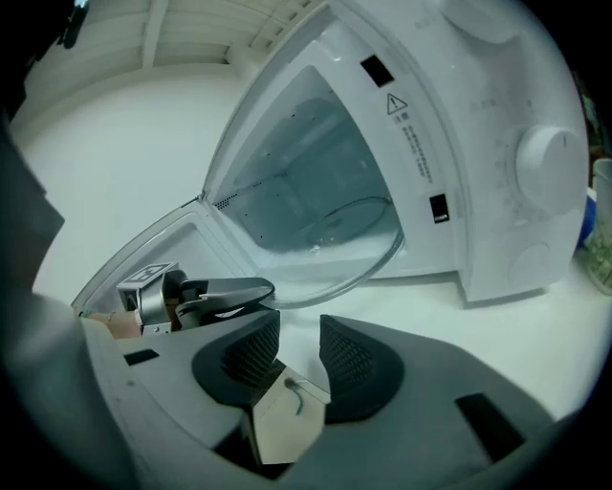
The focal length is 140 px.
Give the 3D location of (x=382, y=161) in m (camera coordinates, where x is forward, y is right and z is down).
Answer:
(0.088, 0.055, -0.058)

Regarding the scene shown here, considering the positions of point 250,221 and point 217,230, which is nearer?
point 217,230

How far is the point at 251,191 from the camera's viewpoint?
0.340 meters

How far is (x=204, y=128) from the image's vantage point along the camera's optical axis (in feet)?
2.354

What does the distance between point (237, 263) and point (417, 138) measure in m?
0.329

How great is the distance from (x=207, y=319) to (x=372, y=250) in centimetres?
19.2

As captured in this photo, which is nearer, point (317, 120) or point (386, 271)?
point (386, 271)

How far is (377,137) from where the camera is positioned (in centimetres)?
8.0

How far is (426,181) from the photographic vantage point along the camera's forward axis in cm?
7.8

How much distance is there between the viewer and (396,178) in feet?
0.292

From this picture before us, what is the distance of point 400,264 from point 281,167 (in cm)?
38.0

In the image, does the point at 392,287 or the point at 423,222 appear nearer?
the point at 423,222

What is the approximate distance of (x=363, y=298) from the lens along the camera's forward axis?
17.3cm

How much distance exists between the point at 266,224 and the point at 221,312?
0.904 feet

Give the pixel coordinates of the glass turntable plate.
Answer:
(326,253)

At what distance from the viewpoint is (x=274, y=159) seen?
31.6 centimetres

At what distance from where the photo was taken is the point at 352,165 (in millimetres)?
323

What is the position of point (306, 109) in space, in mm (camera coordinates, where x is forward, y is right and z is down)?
(172, 3, -200)
